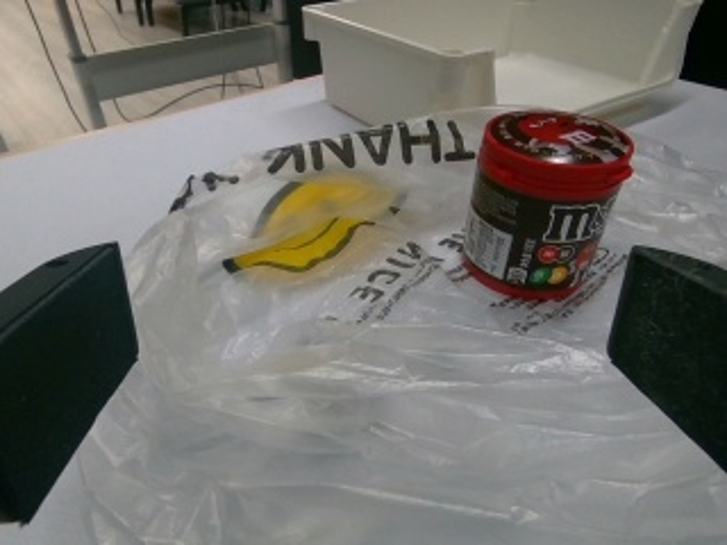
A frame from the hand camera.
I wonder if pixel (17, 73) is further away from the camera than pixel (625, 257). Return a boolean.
true
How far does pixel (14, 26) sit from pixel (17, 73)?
96.2 cm
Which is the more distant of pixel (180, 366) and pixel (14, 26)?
pixel (14, 26)
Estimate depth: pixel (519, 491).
16.8 cm
